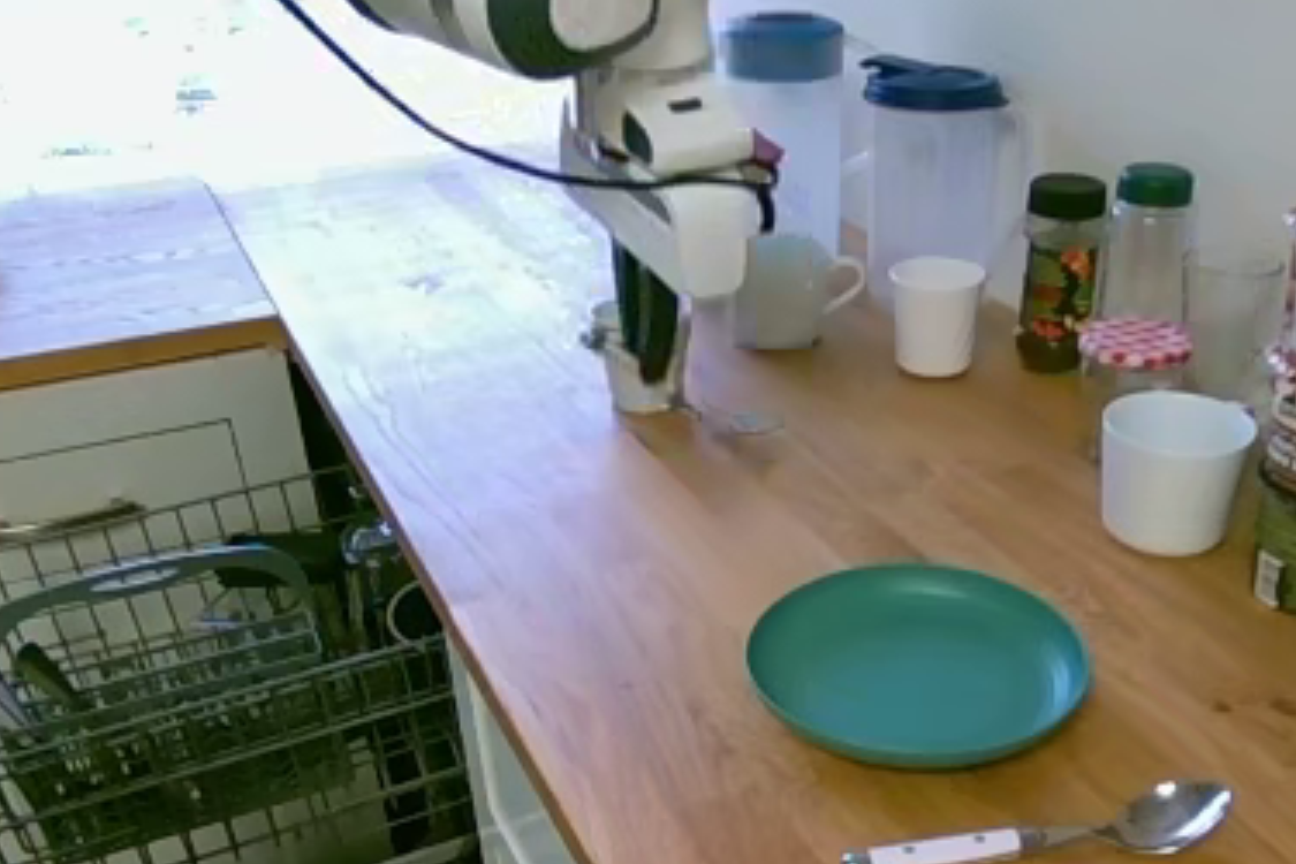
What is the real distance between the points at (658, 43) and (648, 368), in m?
0.223
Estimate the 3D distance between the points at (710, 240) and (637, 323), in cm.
14.3
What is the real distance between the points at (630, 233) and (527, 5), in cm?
19.7
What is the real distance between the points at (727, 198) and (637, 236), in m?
0.090
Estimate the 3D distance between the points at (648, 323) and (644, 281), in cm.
2.9
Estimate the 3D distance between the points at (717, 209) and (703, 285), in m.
0.045
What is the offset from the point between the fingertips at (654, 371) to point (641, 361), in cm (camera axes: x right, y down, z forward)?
-0.9, -0.6, -0.6
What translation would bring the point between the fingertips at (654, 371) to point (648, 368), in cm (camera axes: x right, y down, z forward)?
-0.2, 0.2, -2.1
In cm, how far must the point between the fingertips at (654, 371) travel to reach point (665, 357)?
2.3
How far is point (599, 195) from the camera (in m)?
0.883
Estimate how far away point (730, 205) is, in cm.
78.5
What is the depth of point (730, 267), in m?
0.803
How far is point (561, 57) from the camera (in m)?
0.695
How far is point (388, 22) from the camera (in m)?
0.743
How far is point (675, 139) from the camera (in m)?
0.758
